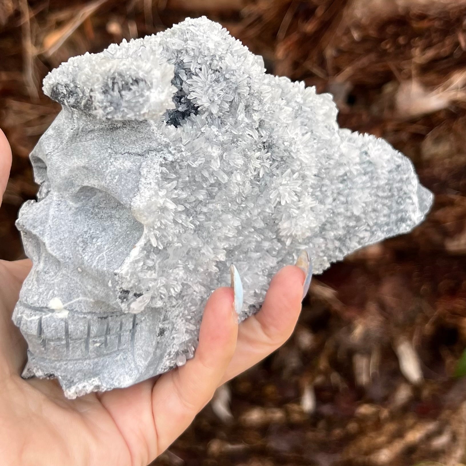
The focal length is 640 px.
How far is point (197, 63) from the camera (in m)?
0.237
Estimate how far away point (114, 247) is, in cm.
24.3
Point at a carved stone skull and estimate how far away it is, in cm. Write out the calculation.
Position in the image: (184, 200)
Endpoints: (16, 306), (335, 110)
Size in pixels = sqrt((335 - 16)**2 + (306 - 110)**2) = 374 px
True size ~ 14.5 cm
Depth = focal length * true size / size in pixels = 640 * 14.5 / 374 = 24.8 cm
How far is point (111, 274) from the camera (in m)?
0.239
